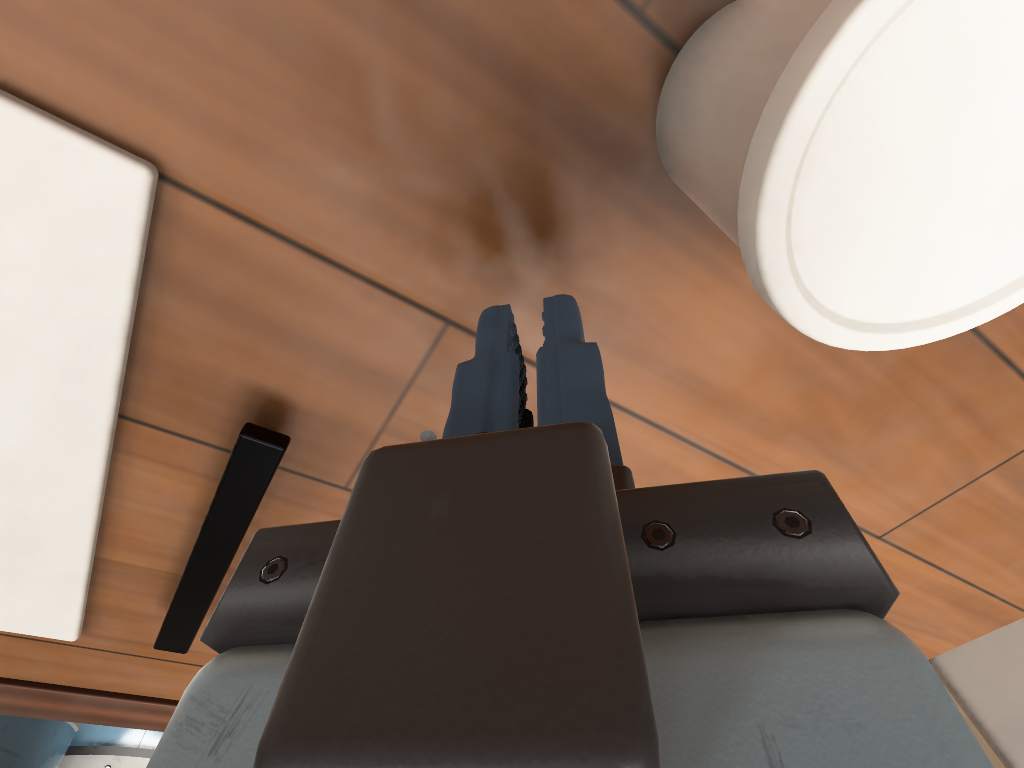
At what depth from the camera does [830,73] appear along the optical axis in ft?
0.24

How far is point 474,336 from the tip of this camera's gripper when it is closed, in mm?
50

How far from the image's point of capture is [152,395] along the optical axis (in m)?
0.21

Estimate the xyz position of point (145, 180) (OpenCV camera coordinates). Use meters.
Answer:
(-0.119, -0.066, 0.150)

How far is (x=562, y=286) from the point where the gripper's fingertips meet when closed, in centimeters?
4.3

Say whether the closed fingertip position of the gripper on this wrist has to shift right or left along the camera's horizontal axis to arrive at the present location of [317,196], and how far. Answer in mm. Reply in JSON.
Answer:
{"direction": "left", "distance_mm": 76}

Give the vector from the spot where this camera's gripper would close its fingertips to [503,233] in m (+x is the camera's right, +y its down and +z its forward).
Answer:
(-0.011, -0.041, 0.019)

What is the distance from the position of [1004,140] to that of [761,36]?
4.9 centimetres

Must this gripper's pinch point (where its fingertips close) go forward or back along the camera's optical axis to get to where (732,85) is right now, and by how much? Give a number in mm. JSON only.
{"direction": "back", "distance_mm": 53}

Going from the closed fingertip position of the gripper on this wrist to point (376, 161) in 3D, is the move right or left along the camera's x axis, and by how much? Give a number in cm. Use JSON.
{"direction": "left", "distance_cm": 5.4}

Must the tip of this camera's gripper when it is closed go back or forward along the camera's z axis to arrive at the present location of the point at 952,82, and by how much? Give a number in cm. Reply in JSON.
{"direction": "back", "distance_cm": 8.1}

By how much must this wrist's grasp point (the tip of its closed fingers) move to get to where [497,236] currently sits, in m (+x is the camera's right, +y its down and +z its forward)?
(-0.013, -0.040, 0.019)

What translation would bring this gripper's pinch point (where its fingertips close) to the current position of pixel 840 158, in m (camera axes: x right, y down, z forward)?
(0.051, -0.024, -0.075)

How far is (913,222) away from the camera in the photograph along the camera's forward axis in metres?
0.09

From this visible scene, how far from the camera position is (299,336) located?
19.5 cm

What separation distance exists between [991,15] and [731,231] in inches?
2.04

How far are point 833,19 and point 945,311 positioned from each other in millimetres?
69

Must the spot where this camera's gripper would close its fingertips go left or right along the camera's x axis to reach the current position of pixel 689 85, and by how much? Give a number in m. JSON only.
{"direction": "right", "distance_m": 0.042}

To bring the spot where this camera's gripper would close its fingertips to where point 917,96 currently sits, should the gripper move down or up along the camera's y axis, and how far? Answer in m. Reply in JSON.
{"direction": "up", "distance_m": 0.031}

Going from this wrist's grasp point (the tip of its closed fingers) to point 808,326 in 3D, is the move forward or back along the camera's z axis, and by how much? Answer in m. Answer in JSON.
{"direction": "back", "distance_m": 0.057}
